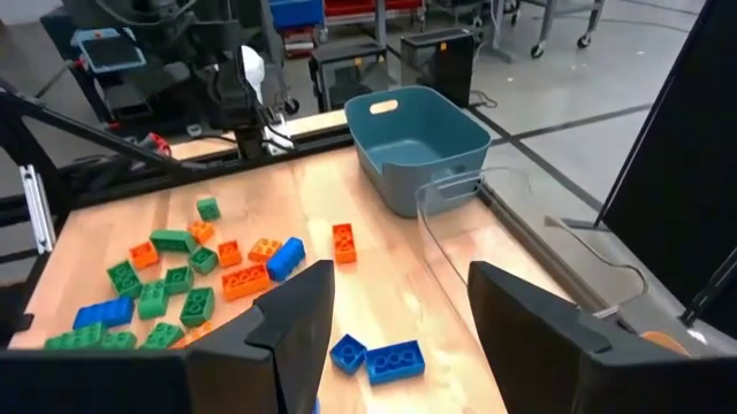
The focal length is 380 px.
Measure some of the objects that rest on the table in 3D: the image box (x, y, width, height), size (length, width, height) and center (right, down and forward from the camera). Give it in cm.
blue toy brick: [365, 340, 60, 45], [6.3, 3.5, 2.3], [3.0, 18.0, 42.7] cm
blue toy brick: [73, 296, 62, 34], [7.0, 3.2, 2.3], [-35.2, 14.8, 50.1] cm
green toy brick: [138, 281, 30, 39], [4.7, 3.5, 2.3], [-29.4, 13.0, 51.7] cm
green toy brick: [165, 266, 28, 30], [3.7, 3.4, 2.2], [-27.1, 10.8, 54.2] cm
green toy brick: [188, 247, 30, 28], [4.0, 3.4, 2.3], [-24.8, 8.5, 56.7] cm
orange toy brick: [218, 240, 24, 28], [3.4, 3.1, 2.2], [-21.0, 7.5, 57.6] cm
orange toy brick: [248, 238, 34, 24], [4.1, 3.1, 2.2], [-15.7, 7.1, 57.5] cm

